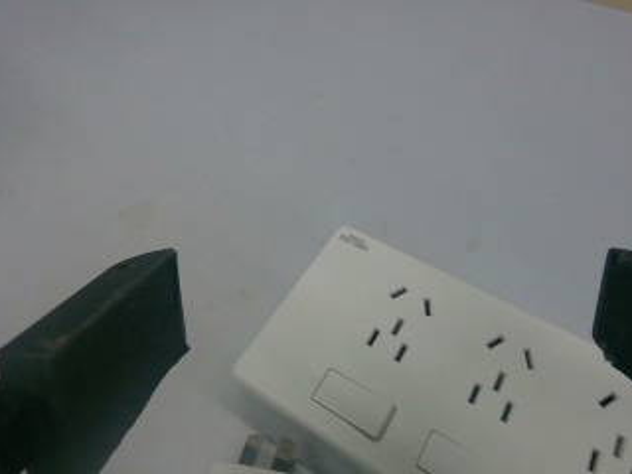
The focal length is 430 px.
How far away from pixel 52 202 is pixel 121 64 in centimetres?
14.2

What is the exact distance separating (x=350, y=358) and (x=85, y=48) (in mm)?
350

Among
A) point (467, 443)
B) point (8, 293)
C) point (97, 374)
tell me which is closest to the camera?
point (97, 374)

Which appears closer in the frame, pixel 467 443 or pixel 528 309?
pixel 467 443

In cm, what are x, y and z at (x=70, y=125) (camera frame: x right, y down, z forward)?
(-17.0, -7.8, 30.9)

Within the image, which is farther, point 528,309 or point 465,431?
point 528,309

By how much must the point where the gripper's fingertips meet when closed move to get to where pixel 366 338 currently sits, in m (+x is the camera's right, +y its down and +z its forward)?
(0.004, 0.035, 0.063)

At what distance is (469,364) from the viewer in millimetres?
164

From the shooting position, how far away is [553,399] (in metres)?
0.154

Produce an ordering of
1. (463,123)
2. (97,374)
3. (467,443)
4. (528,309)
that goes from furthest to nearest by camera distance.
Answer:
(463,123) > (528,309) > (467,443) > (97,374)

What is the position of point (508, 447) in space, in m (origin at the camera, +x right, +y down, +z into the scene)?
(0.068, 0.074, 0.146)

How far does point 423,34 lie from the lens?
0.340m

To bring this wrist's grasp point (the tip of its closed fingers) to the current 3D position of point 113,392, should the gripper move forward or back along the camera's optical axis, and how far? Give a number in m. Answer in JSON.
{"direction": "back", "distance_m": 0.041}

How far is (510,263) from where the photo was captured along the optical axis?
0.704 ft

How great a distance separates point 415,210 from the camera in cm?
24.0

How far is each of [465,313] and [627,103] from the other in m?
0.216

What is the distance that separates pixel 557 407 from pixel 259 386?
112 millimetres

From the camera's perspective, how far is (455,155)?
0.261m

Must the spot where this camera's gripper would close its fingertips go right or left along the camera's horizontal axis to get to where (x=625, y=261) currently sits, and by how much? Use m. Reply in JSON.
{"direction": "right", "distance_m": 0.043}

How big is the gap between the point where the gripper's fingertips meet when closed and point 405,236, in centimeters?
12.4

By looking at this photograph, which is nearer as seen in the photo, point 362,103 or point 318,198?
point 318,198

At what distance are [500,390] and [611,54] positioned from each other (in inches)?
11.44

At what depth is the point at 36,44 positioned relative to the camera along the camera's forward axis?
14.82 inches

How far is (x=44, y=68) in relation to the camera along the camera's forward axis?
0.355 m

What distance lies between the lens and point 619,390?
0.153m

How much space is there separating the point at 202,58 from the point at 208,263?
0.640ft

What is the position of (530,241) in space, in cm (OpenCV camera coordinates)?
(11.4, 0.3, 22.1)
